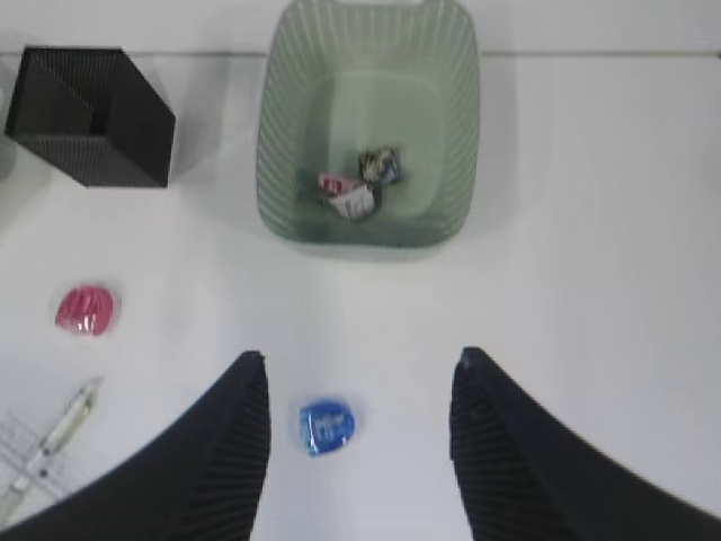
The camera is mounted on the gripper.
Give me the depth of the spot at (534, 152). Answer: approximately 47.4 cm
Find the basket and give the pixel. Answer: (282, 135)
